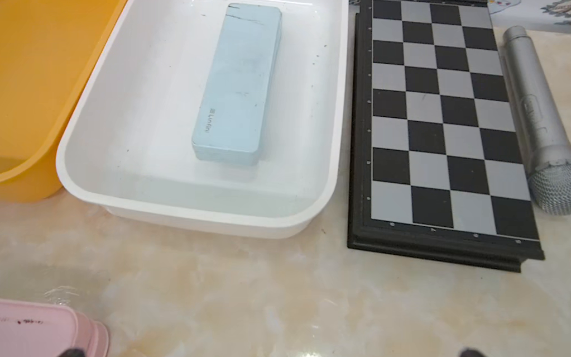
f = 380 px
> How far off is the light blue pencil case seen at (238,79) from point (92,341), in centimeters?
26 centimeters.
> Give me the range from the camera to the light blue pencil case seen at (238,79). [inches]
15 inches.
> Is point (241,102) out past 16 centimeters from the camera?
Yes.
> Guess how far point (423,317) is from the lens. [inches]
13 inches.
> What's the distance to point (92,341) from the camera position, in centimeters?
30 centimeters.
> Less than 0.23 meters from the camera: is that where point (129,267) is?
No.
